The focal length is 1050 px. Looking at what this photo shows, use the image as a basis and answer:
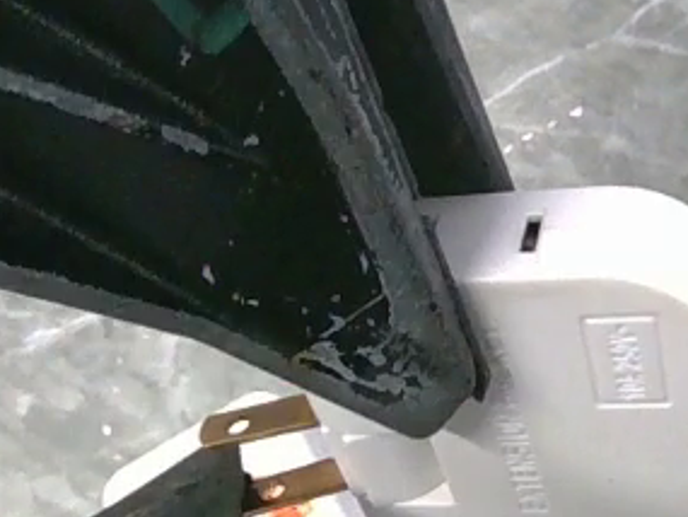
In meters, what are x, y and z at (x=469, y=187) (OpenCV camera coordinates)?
(0.015, -0.008, 0.125)

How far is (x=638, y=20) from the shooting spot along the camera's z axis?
40.4 cm

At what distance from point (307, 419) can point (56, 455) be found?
0.28 meters

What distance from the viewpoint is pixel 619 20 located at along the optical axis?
1.333ft

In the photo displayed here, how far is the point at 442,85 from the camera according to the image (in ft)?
0.39

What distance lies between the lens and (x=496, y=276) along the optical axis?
0.372ft

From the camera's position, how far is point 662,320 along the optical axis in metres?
0.11

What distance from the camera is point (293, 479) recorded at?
0.499ft

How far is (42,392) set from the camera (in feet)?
1.35

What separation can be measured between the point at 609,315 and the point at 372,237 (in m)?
0.03

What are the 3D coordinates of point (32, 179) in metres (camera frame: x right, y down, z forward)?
(-0.030, -0.007, 0.113)

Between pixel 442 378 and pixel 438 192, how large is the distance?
0.02 meters

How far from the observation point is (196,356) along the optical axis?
0.40 meters

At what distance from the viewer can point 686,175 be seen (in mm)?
378

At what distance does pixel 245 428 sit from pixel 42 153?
0.171 ft

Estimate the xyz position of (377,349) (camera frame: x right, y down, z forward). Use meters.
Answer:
(0.004, 0.010, 0.115)

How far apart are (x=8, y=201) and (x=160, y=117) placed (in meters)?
0.02

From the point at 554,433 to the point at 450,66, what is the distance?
45 millimetres
